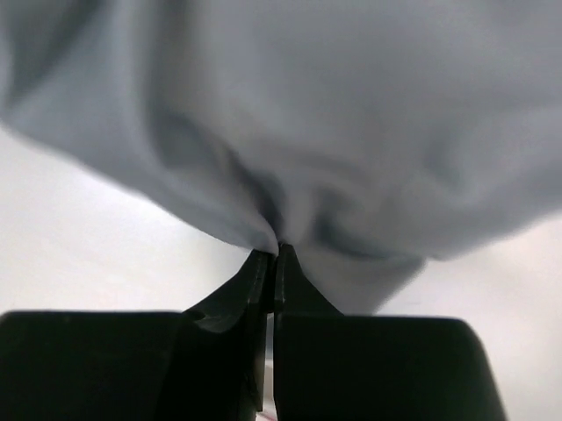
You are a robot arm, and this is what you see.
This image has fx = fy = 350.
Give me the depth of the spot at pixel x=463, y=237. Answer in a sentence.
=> The camera sees the spot at pixel x=463, y=237 at a depth of 15.9 centimeters.
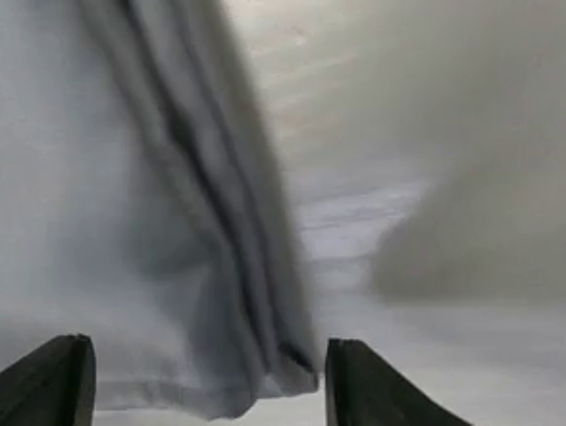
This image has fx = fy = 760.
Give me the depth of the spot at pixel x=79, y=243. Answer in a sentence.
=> The camera sees the spot at pixel x=79, y=243 at a depth of 16.4 centimeters.
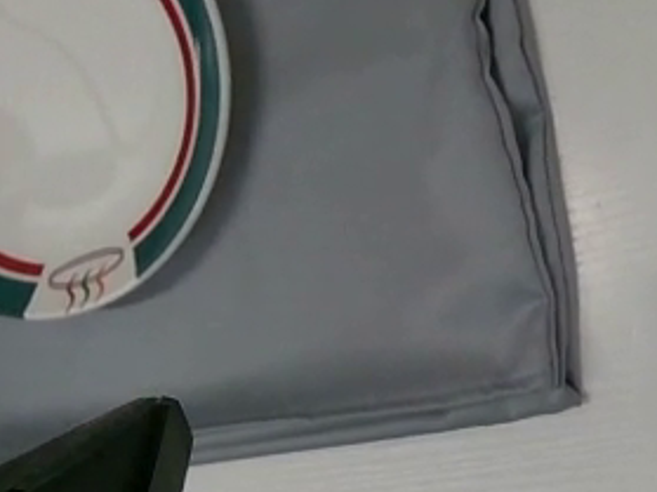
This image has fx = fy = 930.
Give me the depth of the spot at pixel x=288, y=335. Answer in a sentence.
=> The camera sees the spot at pixel x=288, y=335 at a depth of 40.8 centimeters.
